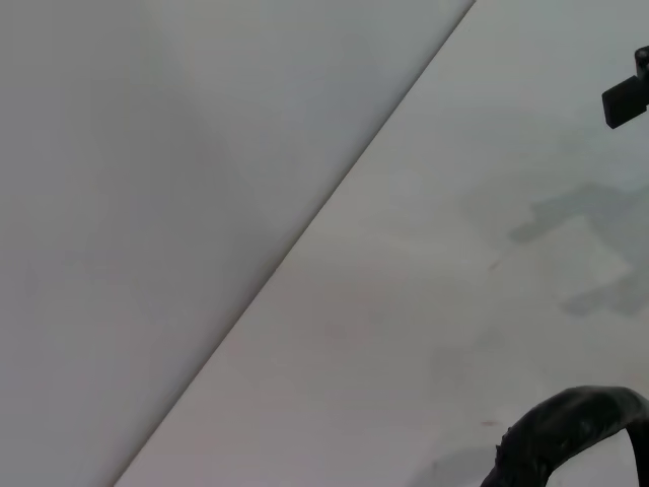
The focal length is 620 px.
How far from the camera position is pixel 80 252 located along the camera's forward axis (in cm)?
34.2

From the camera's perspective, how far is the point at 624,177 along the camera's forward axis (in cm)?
44.5

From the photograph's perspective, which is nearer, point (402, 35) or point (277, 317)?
point (277, 317)

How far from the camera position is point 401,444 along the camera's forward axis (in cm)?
36.3

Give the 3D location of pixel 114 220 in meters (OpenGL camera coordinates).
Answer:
(-0.116, 0.015, -0.354)

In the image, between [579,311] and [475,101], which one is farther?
[475,101]

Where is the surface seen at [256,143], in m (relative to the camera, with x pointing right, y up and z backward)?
(-0.043, 0.072, -0.431)

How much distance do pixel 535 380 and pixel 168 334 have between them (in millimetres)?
234

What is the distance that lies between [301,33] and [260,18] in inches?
1.74

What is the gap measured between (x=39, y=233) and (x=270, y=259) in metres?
0.194

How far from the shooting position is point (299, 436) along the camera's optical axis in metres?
0.383

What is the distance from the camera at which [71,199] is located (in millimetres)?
329

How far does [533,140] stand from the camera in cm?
49.0

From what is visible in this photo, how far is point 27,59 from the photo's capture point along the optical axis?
28.9 centimetres

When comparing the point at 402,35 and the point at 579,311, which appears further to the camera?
the point at 402,35

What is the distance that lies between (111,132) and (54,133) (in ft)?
0.108

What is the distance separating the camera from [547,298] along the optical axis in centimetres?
39.9

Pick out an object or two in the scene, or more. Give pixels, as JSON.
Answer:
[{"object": "handle", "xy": [568, 431]}]
